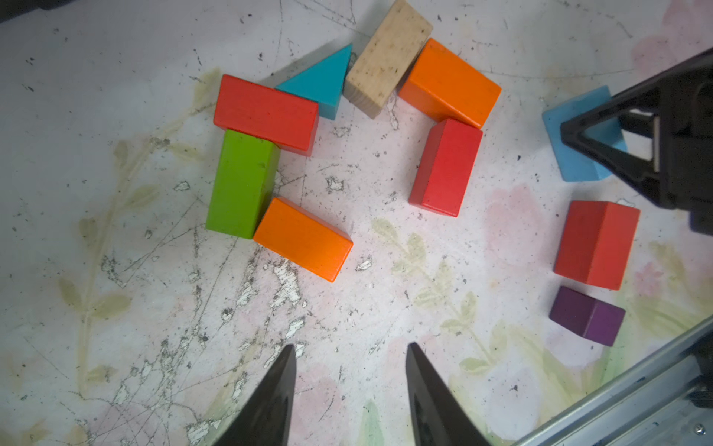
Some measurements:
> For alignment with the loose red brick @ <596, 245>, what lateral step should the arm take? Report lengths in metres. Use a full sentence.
I need to move sideways to line up with the loose red brick @ <596, 245>, and the move is 0.182m right.
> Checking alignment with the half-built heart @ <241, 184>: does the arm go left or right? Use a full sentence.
To center on the half-built heart @ <241, 184>, the arm must translate left.
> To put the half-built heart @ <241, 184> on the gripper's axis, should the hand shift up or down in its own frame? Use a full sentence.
For pointing at the half-built heart @ <241, 184>, the required vertical shift in the end effector's frame is up.
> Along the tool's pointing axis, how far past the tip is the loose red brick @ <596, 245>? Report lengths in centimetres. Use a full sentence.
The remaining forward travel before the fingers are even with the loose red brick @ <596, 245> is 9.4cm.
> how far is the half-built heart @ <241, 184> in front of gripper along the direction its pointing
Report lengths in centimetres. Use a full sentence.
The forward distance from the fingertips along the gripper's pointing direction to the half-built heart @ <241, 184> is 8.7cm.
